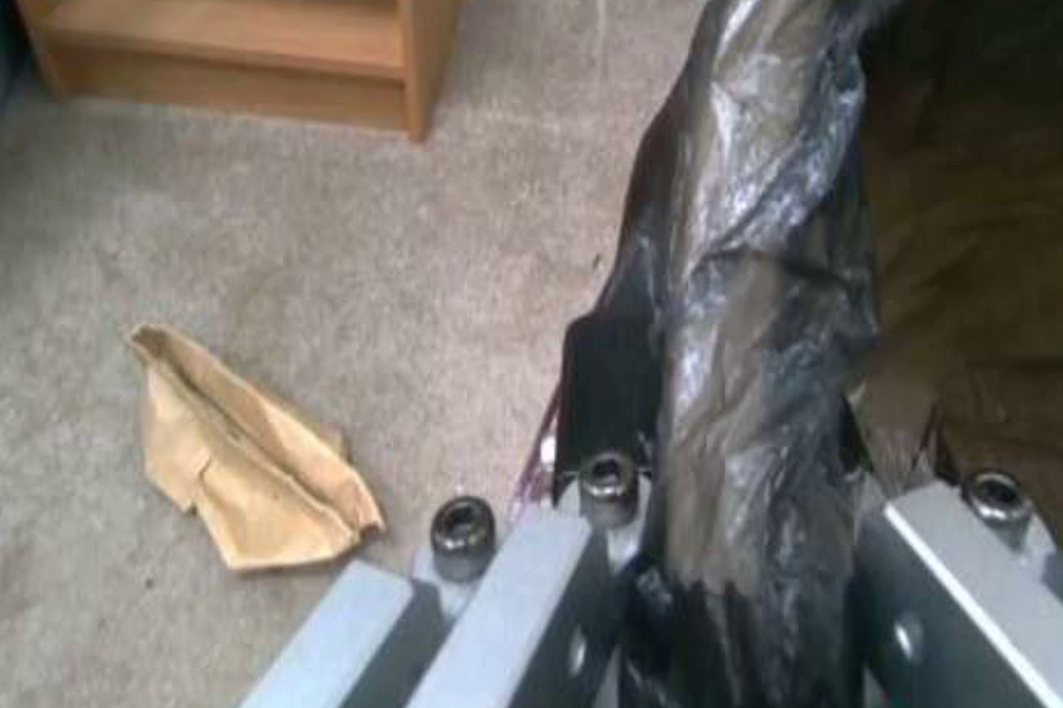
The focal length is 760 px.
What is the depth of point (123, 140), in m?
0.750
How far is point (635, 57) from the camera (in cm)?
95.8
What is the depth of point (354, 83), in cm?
80.9
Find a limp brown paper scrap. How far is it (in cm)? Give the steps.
Location: (269, 479)
Endpoints: (133, 335), (336, 555)
Size in pixels = sqrt((336 - 133)^2 + (555 - 335)^2) = 299 px
Actual size: about 21.8 cm
Depth = focal length * actual size / size in pixels = 760 * 21.8 / 299 = 55.4 cm
